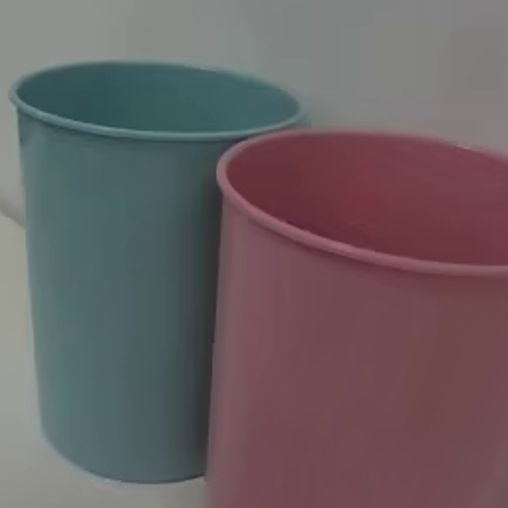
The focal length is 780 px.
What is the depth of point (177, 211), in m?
0.39
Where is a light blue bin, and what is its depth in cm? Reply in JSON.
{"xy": [135, 276], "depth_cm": 41.0}
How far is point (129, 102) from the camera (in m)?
0.51
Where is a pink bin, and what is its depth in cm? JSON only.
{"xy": [383, 393], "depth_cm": 30.0}
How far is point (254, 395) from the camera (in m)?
0.34
